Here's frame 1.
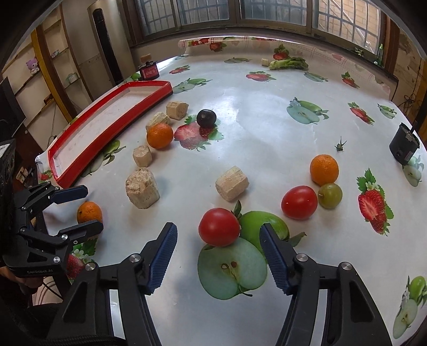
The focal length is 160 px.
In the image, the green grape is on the right.
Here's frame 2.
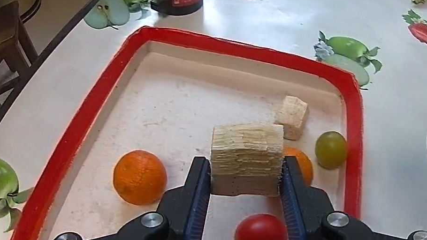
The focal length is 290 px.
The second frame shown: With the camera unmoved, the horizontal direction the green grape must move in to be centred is left.
